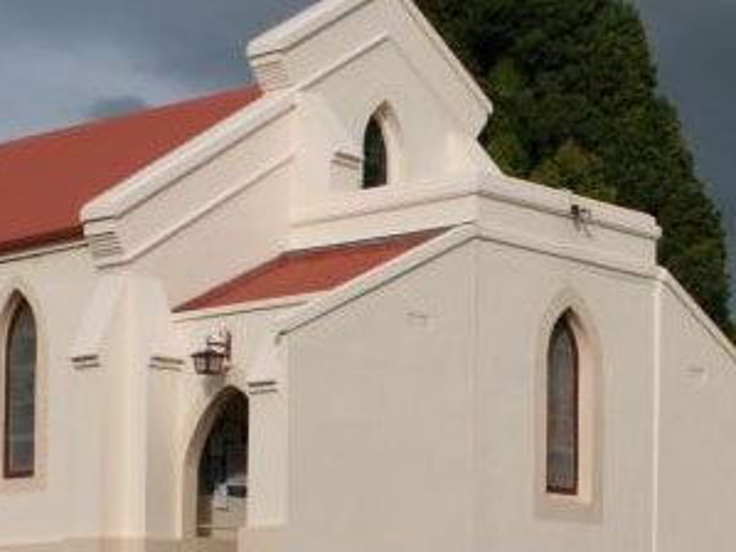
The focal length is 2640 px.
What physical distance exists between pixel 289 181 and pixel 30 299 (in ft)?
12.0

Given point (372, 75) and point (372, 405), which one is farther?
point (372, 75)

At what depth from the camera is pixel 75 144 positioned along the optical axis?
38.1 metres

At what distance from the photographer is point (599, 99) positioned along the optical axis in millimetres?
46546

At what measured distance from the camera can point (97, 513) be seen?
31.2 meters

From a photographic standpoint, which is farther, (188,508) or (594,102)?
(594,102)

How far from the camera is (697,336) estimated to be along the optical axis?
34.4 m

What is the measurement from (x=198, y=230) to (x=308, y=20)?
12.1 ft

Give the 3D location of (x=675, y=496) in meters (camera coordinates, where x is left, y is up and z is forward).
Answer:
(-3.98, -2.85, 34.01)

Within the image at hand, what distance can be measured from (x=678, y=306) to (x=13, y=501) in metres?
8.82

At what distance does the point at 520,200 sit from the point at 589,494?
3761mm

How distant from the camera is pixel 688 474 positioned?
34.2 metres

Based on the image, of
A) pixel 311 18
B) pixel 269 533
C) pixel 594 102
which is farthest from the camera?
pixel 594 102

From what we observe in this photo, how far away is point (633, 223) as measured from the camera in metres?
34.1

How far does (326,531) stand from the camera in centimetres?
2933

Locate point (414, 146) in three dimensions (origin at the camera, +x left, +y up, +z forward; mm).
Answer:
(-644, 1778, 36263)

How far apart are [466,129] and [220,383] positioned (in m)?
7.46

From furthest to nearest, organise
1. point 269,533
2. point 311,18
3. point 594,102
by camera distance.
point 594,102, point 311,18, point 269,533

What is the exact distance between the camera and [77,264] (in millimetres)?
32458

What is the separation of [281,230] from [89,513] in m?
4.77

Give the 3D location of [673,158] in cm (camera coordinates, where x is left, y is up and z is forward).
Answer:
(-536, 205, 4617)

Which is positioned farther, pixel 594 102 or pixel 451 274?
pixel 594 102

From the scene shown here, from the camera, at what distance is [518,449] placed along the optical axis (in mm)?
31676
